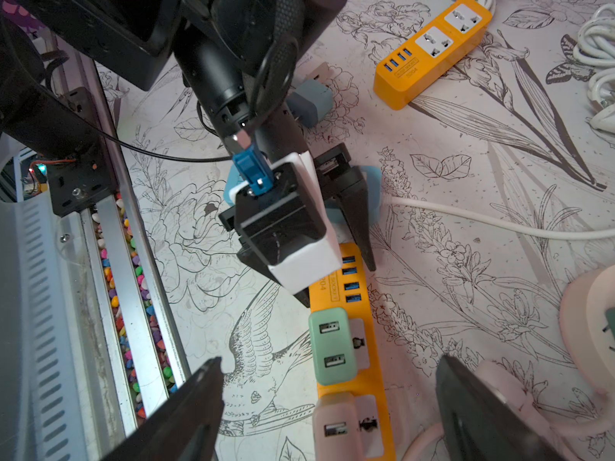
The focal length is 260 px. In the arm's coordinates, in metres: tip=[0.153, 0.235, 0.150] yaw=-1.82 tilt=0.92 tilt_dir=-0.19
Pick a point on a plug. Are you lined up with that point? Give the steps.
Plug: at (332, 346)
Spot straight below the gripper: (340, 370)
Gap right in the image ~ -0.004 m
Gap up in the image ~ 0.012 m
Image right, in the arm's axes = (cos(yaw), sin(yaw)) = (cos(-1.82), sin(-1.82)) = (-0.247, -0.969)
Image up, in the arm's axes = (-sin(yaw), cos(yaw)) = (0.969, -0.247)
Move = gap right * image right + gap up * image up = -0.004 * (-0.247, -0.969) + 0.012 * (0.969, -0.247) = (0.013, 0.001) m
Target = tip + move = (0.153, 0.235) + (0.013, 0.001) = (0.166, 0.236) m
Length of the move = sqrt(0.013**2 + 0.001**2) = 0.013 m
Lined up (within 0.02 m)? 0.013 < 0.02, so yes
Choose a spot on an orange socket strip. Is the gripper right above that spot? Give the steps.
Orange socket strip: at (447, 39)
Spot straight below the gripper: (340, 370)
Gap right in the image ~ 0.133 m
Gap up in the image ~ 0.333 m
Image right, in the arm's axes = (cos(yaw), sin(yaw)) = (cos(-1.82), sin(-1.82)) = (-0.247, -0.969)
Image up, in the arm's axes = (-sin(yaw), cos(yaw)) = (0.969, -0.247)
Move = gap right * image right + gap up * image up = 0.133 * (-0.247, -0.969) + 0.333 * (0.969, -0.247) = (0.290, -0.211) m
Target = tip + move = (0.153, 0.235) + (0.290, -0.211) = (0.443, 0.024) m
Length of the move = sqrt(0.290**2 + (-0.211)**2) = 0.359 m
Lined up (within 0.02 m)? 0.359 >= 0.02, so no
